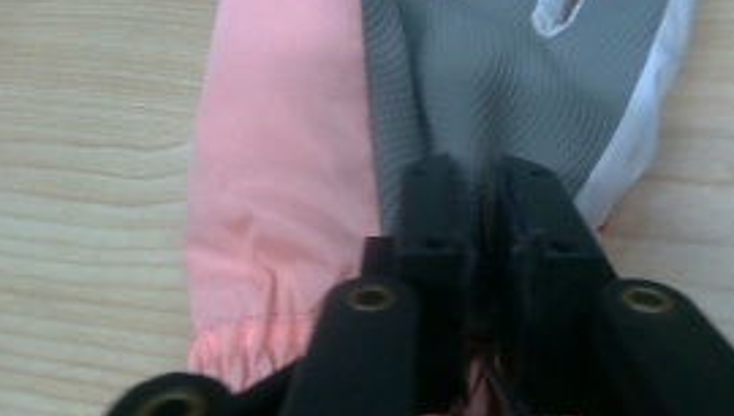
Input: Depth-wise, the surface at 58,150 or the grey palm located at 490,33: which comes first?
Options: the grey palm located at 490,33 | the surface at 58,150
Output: the grey palm located at 490,33
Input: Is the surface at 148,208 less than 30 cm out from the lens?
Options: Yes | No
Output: Yes
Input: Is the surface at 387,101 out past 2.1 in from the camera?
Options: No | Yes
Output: Yes
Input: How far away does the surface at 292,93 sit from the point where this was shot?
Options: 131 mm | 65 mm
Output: 131 mm
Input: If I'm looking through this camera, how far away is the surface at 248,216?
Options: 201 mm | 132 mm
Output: 132 mm
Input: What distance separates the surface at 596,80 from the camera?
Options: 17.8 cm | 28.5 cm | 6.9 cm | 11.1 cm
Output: 11.1 cm
